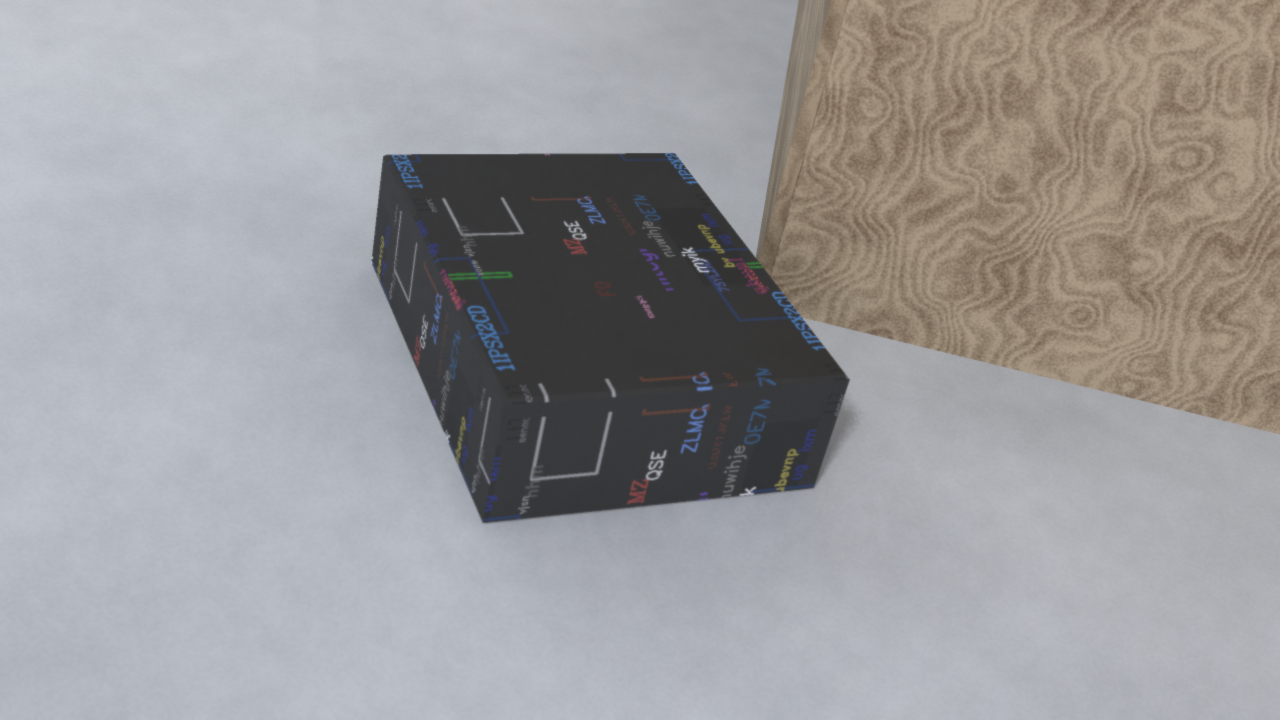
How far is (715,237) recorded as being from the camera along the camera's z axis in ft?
1.10

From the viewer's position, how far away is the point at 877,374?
35.7cm

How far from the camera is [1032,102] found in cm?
33.3

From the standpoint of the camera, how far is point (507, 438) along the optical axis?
0.28 meters

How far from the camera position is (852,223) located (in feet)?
1.17

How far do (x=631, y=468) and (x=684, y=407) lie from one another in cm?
1.6

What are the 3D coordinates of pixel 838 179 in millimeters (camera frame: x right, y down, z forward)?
(45, -41, 350)

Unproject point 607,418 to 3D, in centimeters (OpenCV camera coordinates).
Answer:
(-0.6, 1.1, 28.2)

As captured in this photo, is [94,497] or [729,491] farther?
[729,491]

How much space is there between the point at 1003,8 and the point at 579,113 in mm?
150

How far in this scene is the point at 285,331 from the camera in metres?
0.33

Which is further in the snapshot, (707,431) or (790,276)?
(790,276)

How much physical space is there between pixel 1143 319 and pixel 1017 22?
8.0 centimetres

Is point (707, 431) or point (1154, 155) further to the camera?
point (1154, 155)

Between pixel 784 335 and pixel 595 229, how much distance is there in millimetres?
49

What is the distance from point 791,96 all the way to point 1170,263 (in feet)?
0.37

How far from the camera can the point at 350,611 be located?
26.2cm

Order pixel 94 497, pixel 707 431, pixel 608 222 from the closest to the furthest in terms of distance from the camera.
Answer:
pixel 94 497 < pixel 707 431 < pixel 608 222

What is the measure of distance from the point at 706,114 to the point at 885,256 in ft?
0.38

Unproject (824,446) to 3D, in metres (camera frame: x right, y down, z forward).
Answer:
(0.037, 0.017, 0.308)

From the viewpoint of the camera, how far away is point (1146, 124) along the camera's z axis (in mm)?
332

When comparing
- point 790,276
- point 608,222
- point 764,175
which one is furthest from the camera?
point 764,175

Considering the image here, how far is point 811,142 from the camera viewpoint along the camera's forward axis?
0.35 metres
